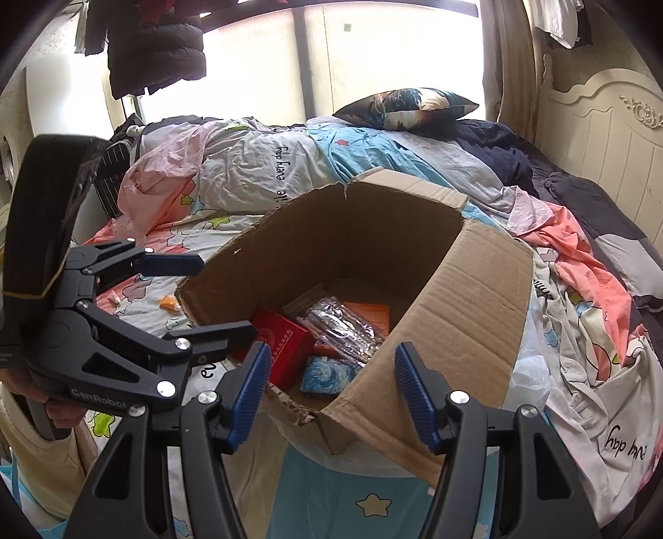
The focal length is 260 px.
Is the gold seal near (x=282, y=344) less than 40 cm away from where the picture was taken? yes
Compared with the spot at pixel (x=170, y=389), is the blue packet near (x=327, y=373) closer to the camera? no
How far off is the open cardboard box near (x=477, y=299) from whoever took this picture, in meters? Approximately 0.153 m.
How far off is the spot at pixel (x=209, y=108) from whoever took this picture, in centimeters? Roughly 108.4 cm from the viewpoint.
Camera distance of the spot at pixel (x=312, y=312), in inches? I'd estimate 12.0 in.
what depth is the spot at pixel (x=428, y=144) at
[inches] 22.5 in from the camera.
